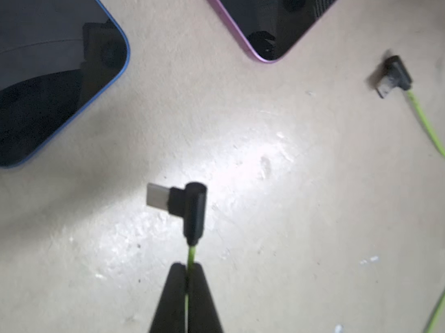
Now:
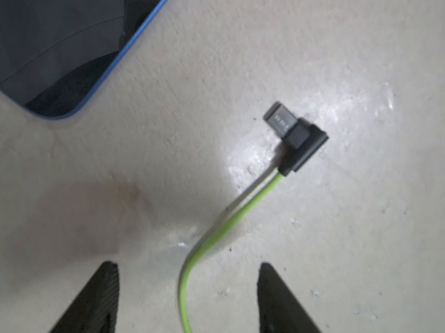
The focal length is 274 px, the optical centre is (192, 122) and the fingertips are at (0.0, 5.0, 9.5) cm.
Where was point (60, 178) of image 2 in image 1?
out of view
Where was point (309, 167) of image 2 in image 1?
[205, 216]
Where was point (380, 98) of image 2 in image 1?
[256, 169]
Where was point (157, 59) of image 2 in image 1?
[93, 128]
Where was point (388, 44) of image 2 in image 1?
[261, 133]
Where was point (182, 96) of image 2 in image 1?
[110, 156]
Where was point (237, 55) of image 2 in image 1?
[155, 130]
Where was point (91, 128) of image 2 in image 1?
[32, 175]
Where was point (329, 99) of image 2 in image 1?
[220, 167]
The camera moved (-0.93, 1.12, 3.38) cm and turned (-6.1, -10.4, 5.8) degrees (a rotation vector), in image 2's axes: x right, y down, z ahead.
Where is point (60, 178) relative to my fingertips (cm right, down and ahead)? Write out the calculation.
Same point in image 1: out of view, so can't triangulate
Depth ~ 9.2 cm
Right of the camera = (x - centre x) * depth / focal length = (60 - 192) * 9.2 / 274 = -4.4 cm
Down from the camera = (y - centre y) * depth / focal length = (178 - 122) * 9.2 / 274 = 1.9 cm
Offset = (right, down, depth) - fingertips = (-4.4, 1.9, 9.2) - (0.0, 5.0, 9.5) = (-4.4, -3.1, -0.3) cm
If I closed now, would that point be between the fingertips? no
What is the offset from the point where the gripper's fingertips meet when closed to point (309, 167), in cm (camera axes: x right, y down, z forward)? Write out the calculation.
Same point in image 1: (205, 216)
Lens distortion: small
Without the rotation = (205, 216) rotated by (6.1, 10.4, -5.8) degrees = (263, 182)
Shift in x = 263 - 309 = -46 px
Pixels from centre = 263 - 192 = 71 px
Depth = (focal length * move right - pixels from centre * move ahead) / shift = (274 * (-0.93) - 71 * 3.38) / (-46) = (-254.82 - 239.98) / (-46) = -494.8 / (-46) = 10.8 cm
Right of the camera ~ 4.6 cm
Down from the camera ~ 1.6 cm
Offset = (right, down, depth) - fingertips = (4.6, 1.6, 10.8) - (0.0, 5.0, 9.5) = (4.6, -3.4, 1.3) cm
If I closed now, would that point be between the fingertips? no
